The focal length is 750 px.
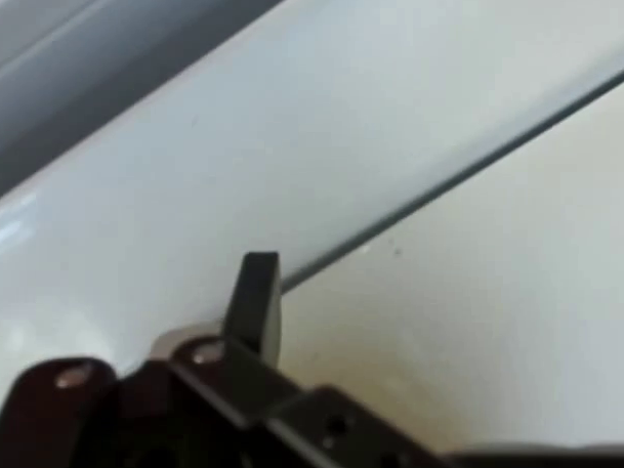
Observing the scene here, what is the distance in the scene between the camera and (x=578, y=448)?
229 mm

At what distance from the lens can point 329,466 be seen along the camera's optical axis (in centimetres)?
8.5

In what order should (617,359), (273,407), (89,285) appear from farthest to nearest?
(89,285) > (617,359) > (273,407)

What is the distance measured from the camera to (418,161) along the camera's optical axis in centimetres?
24.9

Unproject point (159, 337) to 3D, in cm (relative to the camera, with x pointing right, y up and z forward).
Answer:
(-5.3, -3.6, 26.5)

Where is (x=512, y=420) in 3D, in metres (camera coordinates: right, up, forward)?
(0.063, -0.058, 0.237)

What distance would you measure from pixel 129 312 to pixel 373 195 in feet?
0.319

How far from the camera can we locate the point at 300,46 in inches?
10.24

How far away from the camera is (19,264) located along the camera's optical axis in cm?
28.3

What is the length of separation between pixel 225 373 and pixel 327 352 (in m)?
0.144

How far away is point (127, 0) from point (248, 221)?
12.9cm

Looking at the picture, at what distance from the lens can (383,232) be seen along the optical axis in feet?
0.823

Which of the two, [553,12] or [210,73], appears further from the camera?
[210,73]

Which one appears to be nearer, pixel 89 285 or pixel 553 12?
pixel 553 12

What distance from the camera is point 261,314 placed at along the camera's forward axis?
5.13 inches

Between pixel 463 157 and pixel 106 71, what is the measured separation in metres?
0.200

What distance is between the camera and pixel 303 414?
94 millimetres

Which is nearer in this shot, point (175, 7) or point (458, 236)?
point (458, 236)

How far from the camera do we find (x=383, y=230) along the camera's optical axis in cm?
25.3

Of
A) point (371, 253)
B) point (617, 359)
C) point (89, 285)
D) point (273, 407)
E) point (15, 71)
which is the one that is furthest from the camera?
point (15, 71)

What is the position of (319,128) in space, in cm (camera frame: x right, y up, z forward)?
(0.3, 3.6, 25.8)
